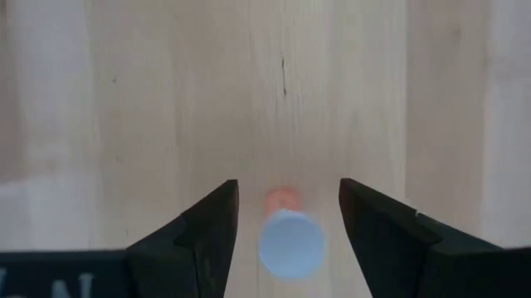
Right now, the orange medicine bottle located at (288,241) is 2.0 centimeters from the gripper tips.
